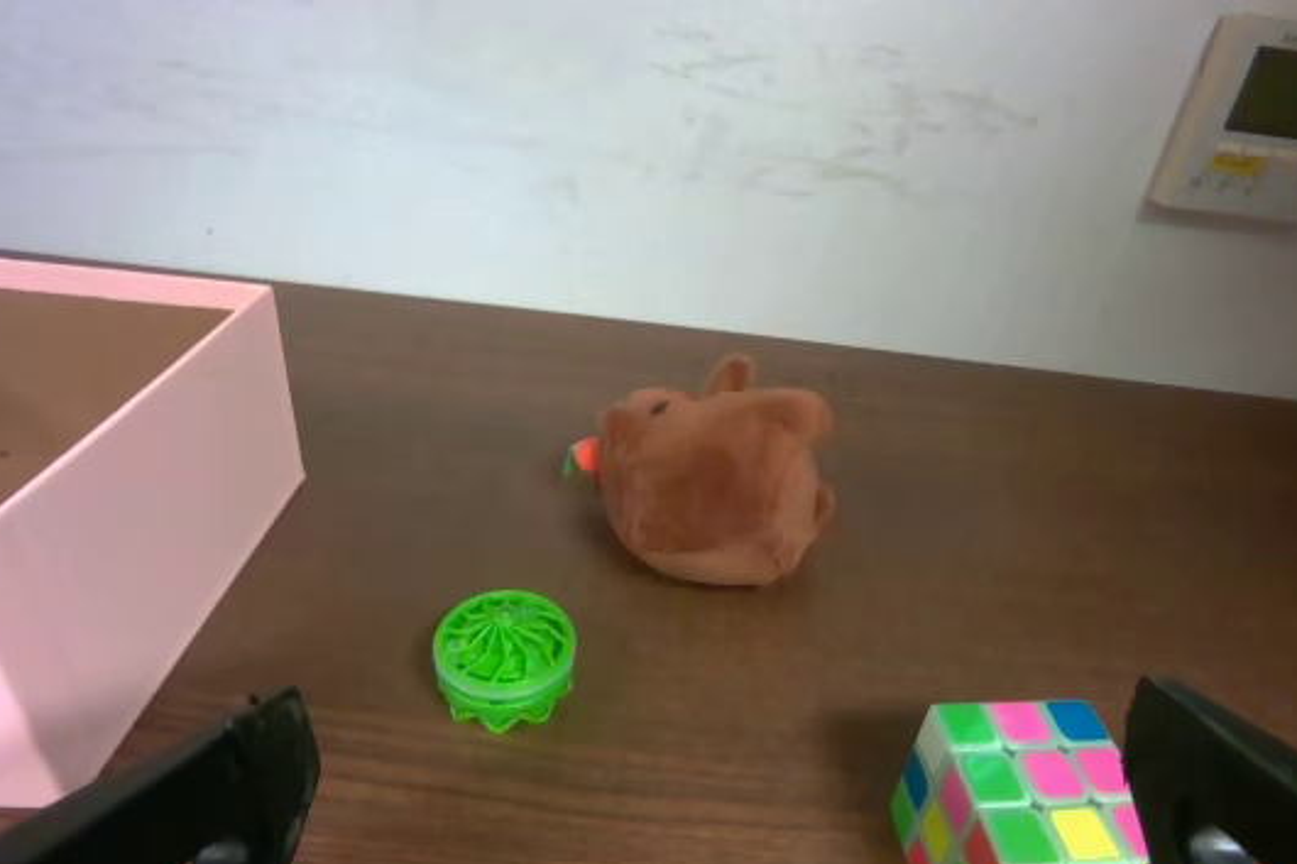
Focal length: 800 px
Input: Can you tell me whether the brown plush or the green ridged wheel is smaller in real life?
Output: green ridged wheel
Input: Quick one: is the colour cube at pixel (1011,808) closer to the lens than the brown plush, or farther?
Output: closer
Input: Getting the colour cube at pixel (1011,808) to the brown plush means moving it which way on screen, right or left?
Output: left
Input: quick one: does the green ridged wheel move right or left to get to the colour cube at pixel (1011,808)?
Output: right
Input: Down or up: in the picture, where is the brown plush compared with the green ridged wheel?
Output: up
